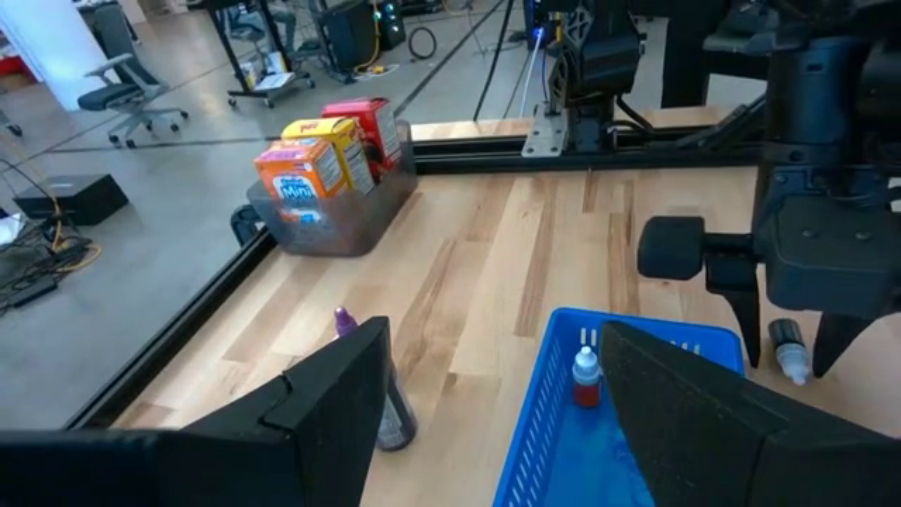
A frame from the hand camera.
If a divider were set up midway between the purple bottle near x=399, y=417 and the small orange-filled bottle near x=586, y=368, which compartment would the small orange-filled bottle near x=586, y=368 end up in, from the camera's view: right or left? right
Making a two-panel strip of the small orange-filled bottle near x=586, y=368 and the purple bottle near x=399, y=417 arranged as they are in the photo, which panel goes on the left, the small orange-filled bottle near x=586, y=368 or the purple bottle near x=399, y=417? the purple bottle
